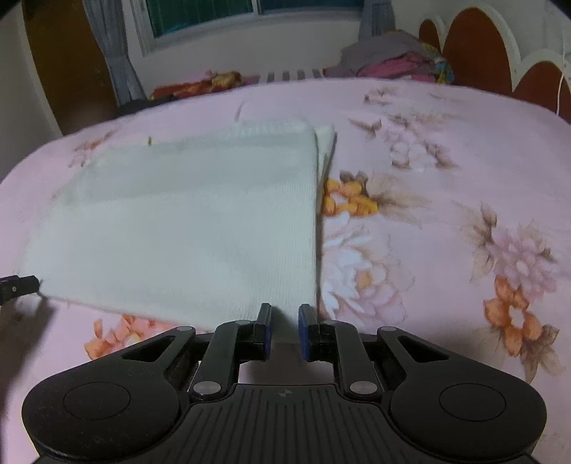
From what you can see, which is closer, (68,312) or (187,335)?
(187,335)

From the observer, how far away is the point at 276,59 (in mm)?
1474

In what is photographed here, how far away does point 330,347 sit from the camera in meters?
0.093

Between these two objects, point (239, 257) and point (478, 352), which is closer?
point (478, 352)

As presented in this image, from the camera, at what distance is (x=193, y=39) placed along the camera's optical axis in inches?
52.55

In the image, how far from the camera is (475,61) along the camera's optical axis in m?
0.742

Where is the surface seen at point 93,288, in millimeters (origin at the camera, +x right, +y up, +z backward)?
(-173, -36, -191)

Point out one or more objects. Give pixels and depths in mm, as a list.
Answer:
- bed [445,150]: 271 mm
- white cloth [186,221]: 223 mm

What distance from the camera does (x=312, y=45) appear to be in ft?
4.544

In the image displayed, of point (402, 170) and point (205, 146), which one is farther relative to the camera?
point (205, 146)

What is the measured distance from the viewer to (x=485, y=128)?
0.997 feet

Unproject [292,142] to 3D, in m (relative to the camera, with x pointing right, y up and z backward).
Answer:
(0.007, 0.121, -0.289)

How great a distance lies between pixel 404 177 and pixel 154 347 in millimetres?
259

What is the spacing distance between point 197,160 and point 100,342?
0.225m

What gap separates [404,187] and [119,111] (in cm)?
132.4

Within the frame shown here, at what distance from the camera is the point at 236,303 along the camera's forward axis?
6.66 inches

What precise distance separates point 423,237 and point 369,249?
0.163 feet

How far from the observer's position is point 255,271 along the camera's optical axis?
18.4cm
